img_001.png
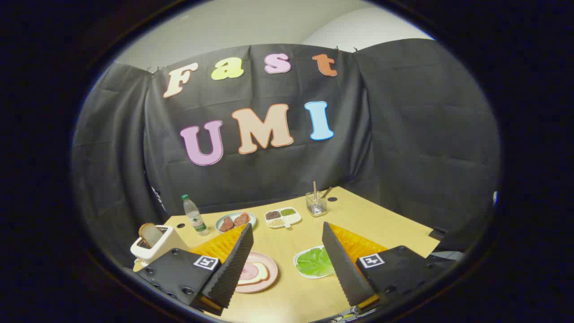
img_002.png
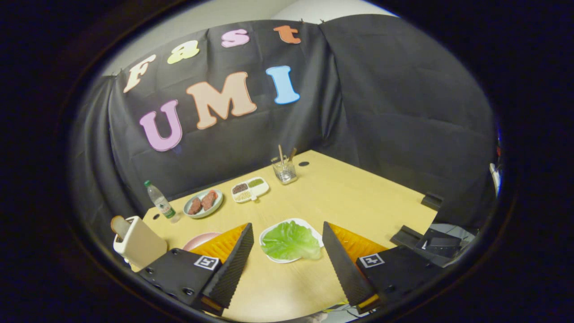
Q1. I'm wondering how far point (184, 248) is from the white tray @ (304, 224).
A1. around 37.3 cm

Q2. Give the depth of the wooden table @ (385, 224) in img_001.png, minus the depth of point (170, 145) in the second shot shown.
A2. -20.6 cm

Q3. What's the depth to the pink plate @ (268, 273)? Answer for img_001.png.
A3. around 30.4 cm

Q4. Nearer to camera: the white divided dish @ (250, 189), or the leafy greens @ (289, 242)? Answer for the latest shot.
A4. the leafy greens

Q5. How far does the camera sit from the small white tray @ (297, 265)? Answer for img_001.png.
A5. around 34.4 cm

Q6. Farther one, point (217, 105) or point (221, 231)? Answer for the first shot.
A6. point (217, 105)

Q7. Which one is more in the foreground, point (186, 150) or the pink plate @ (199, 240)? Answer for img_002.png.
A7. the pink plate @ (199, 240)

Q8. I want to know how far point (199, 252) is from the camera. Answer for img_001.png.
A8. around 7.3 cm

